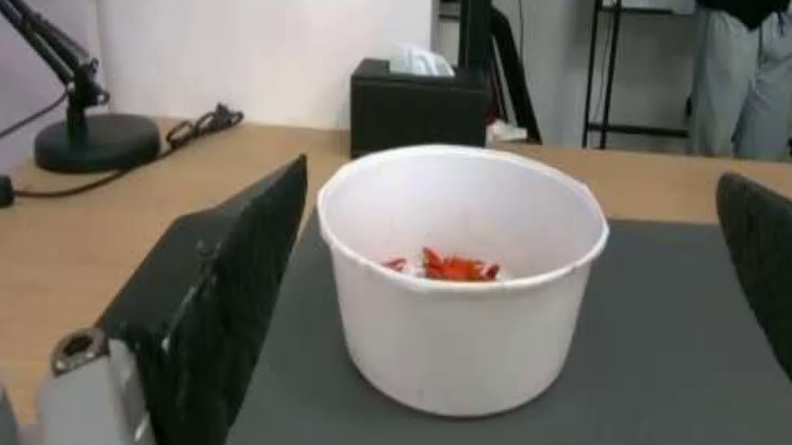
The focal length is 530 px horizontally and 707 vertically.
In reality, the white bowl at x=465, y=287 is 182 millimeters wide.
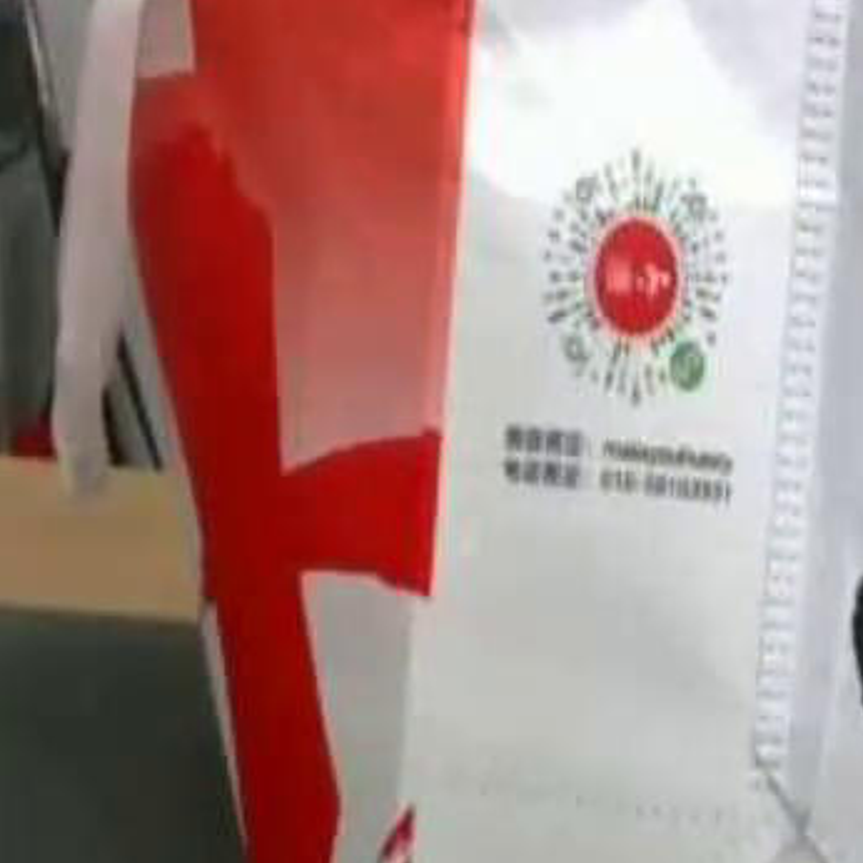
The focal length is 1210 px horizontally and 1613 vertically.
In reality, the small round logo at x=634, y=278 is 44 millimeters wide.
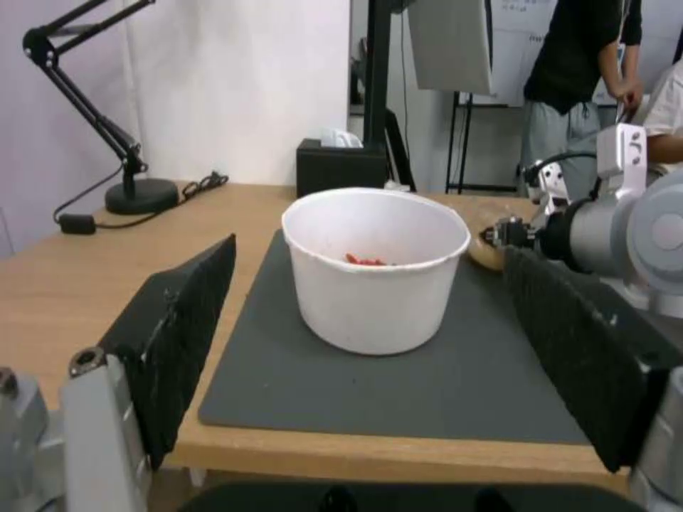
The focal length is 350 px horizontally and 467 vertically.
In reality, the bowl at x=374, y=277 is 183 millimeters wide.
